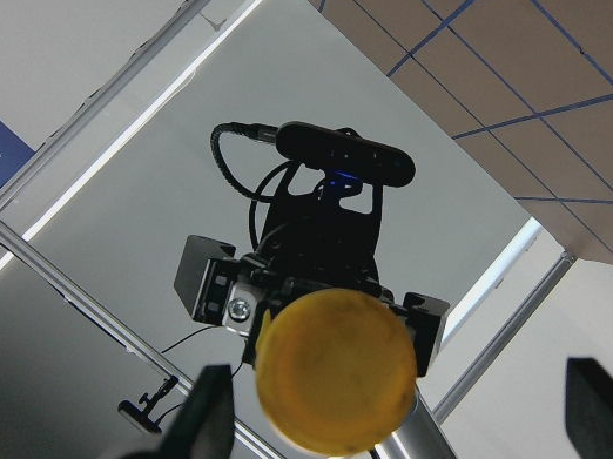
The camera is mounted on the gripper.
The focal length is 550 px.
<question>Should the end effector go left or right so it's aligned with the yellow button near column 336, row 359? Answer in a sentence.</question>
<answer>Compared with the jaws, the yellow button near column 336, row 359 is off to the left.</answer>
